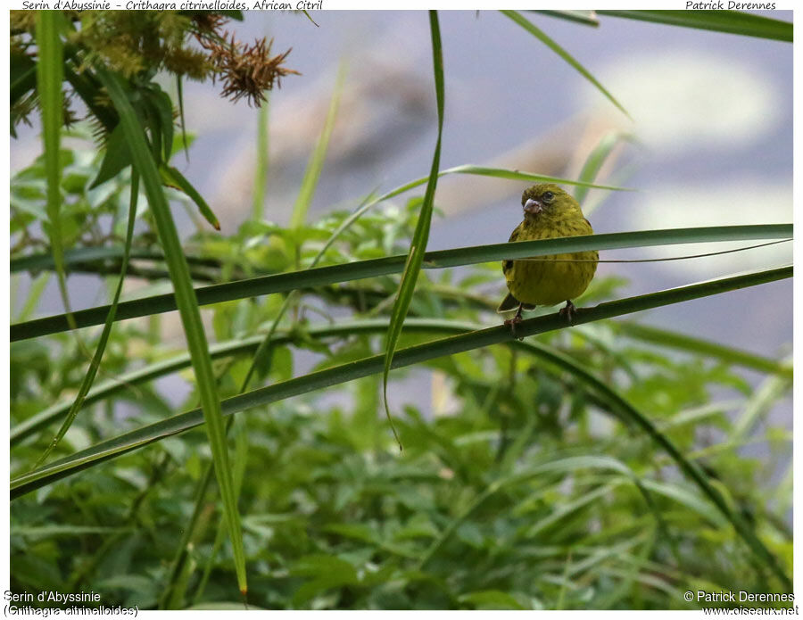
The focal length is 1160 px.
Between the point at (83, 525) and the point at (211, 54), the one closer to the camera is the point at (211, 54).
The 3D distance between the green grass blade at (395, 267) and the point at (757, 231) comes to 21 cm.
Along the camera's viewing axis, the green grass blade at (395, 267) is 66 cm out.
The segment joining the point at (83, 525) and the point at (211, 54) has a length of 48 cm.
